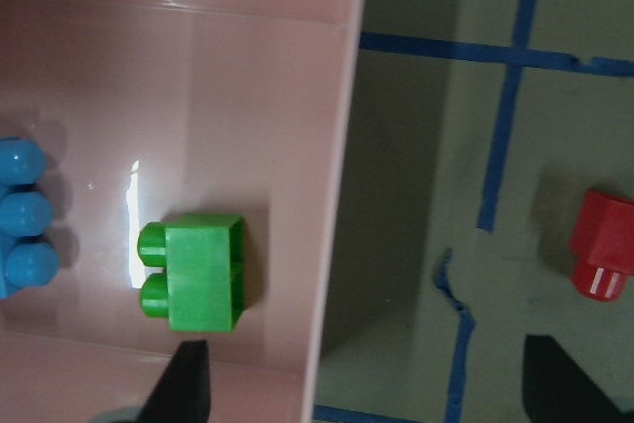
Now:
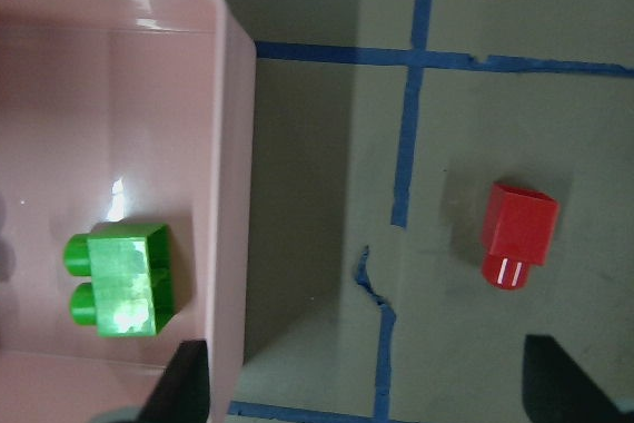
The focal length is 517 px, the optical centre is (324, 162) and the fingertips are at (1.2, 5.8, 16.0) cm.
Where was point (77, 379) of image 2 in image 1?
[142, 373]
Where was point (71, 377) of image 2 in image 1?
[136, 371]
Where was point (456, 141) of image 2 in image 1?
[552, 145]
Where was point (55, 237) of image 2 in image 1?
[122, 224]
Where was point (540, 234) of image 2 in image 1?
out of view
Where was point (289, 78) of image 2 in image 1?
[380, 70]
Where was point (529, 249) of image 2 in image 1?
[629, 260]
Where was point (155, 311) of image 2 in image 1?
[232, 306]
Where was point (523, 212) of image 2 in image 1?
[626, 221]
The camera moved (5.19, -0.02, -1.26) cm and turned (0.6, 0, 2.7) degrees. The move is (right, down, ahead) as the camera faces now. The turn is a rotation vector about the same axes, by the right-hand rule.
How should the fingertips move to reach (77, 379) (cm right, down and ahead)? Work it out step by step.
Match in image 1: (142, 373)
Lens distortion: small
Without the rotation = (142, 373) rotated by (-0.6, 0, -2.7) degrees = (152, 388)
Shift in x = 152 - 77 = 75 px
Pixels from centre = 152 - 324 = -172 px
Depth = (focal length · move right - pixels from centre · move ahead) / shift = (517 · 5.19 - (-172) · (-1.26)) / 75 = (2683.23 - 216.72) / 75 = 2466.51 / 75 = 32.9 cm
Right of the camera = (x - centre x) · depth / focal length = (77 - 324) · 32.9 / 517 = -15.7 cm
Down from the camera = (y - centre y) · depth / focal length = (379 - 162) · 32.9 / 517 = 13.8 cm
Offset = (right, down, depth) - fingertips = (-15.7, 13.8, 32.9) - (1.2, 5.8, 16.0) = (-16.9, 8.0, 16.9) cm
Would closing now pinch that exact spot? no
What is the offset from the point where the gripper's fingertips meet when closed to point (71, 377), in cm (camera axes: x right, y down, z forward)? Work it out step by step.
Match in image 1: (136, 371)
Lens distortion: small
Without the rotation = (136, 371) rotated by (-0.6, 0, -2.7) degrees = (145, 386)
Shift in x = 145 - 71 = 74 px
Pixels from centre = 145 - 324 = -179 px
Depth = (focal length · move right - pixels from centre · move ahead) / shift = (517 · 5.19 - (-179) · (-1.26)) / 74 = (2683.23 - 225.54) / 74 = 2457.69 / 74 = 33.2 cm
Right of the camera = (x - centre x) · depth / focal length = (71 - 324) · 33.2 / 517 = -16.2 cm
Down from the camera = (y - centre y) · depth / focal length = (377 - 162) · 33.2 / 517 = 13.8 cm
Offset = (right, down, depth) - fingertips = (-16.2, 13.8, 33.2) - (1.2, 5.8, 16.0) = (-17.4, 8.0, 17.2) cm
Would closing now pinch that exact spot? no
